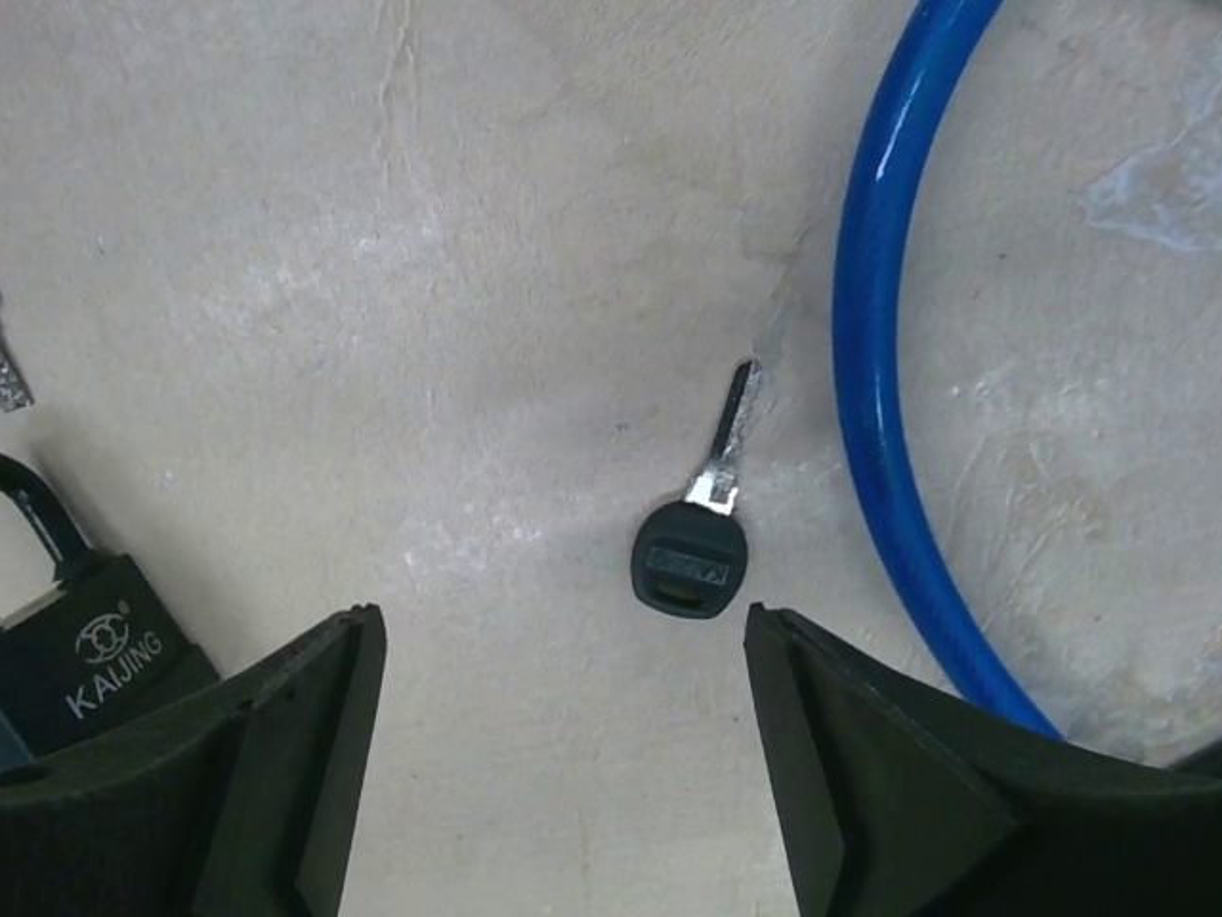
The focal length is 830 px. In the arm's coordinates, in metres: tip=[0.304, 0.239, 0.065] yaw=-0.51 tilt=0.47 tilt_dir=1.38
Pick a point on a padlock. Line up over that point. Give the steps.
Padlock: pixel (54, 673)
Where the gripper would land: (605, 500)
Gap right in the picture ≈ -0.119 m
Gap up in the picture ≈ -0.032 m
Picture right, in the arm's axes = (cos(yaw), sin(yaw)) = (cos(-0.51), sin(-0.51)) = (0.873, -0.488)
Picture up, in the arm's axes = (-sin(yaw), cos(yaw)) = (0.488, 0.873)
Move = gap right × picture right + gap up × picture up = -0.119 × (0.873, -0.488) + (-0.032) × (0.488, 0.873) = (-0.120, 0.030) m
Target = tip + move = (0.304, 0.239) + (-0.120, 0.030) = (0.184, 0.269) m
Distance to move = √((-0.120)² + 0.030²) = 0.124 m
Lined up already (within 0.02 m)? 0.124 ≥ 0.02, so no
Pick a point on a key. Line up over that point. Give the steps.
Key: pixel (690, 553)
Where the gripper would land: (605, 500)
Gap right in the picture ≈ 0.021 m
Gap up in the picture ≈ -0.009 m
Picture right, in the arm's axes = (cos(yaw), sin(yaw)) = (cos(-0.51), sin(-0.51)) = (0.873, -0.488)
Picture up, in the arm's axes = (-sin(yaw), cos(yaw)) = (0.488, 0.873)
Move = gap right × picture right + gap up × picture up = 0.021 × (0.873, -0.488) + (-0.009) × (0.488, 0.873) = (0.014, -0.018) m
Target = tip + move = (0.304, 0.239) + (0.014, -0.018) = (0.318, 0.221) m
Distance to move = √(0.014² + (-0.018)²) = 0.023 m
Lined up already (within 0.02 m)? 0.023 ≥ 0.02, so no
